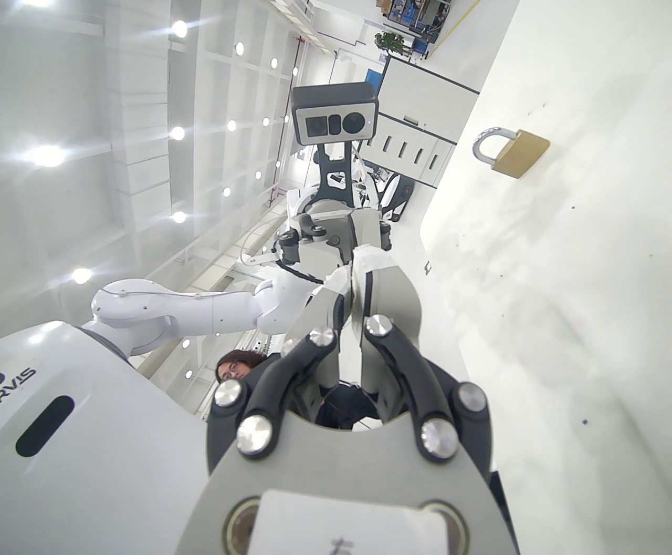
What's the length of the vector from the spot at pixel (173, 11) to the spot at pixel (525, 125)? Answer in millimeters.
4694 mm
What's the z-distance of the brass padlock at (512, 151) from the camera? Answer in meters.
Approximately 0.246 m.
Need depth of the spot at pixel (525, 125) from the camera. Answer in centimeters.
I'd say 27.6 cm.
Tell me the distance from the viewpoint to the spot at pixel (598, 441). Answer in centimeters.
Roughly 12.2 cm from the viewpoint.
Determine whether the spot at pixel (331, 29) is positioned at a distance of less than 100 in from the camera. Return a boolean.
False
